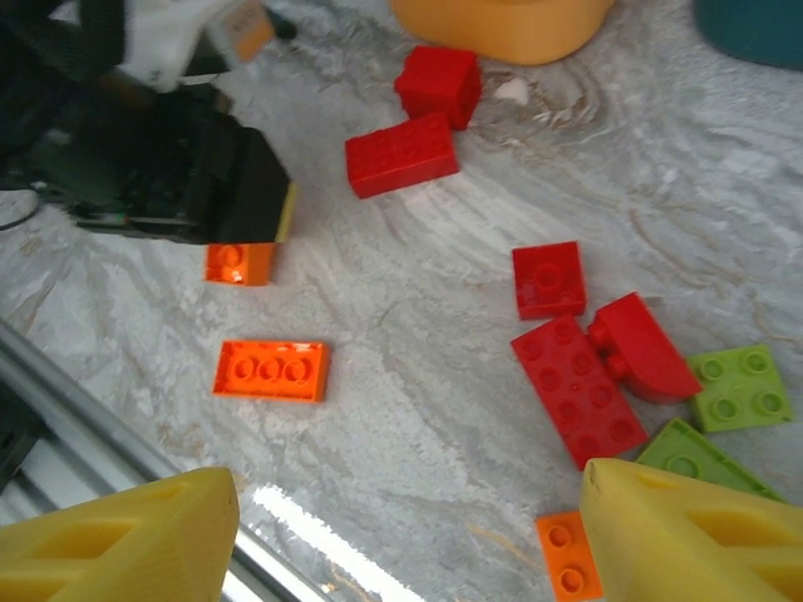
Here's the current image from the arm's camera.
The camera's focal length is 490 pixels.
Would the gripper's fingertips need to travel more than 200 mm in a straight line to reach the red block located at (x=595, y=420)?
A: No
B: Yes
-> A
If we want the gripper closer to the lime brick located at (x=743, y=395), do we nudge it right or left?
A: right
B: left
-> A
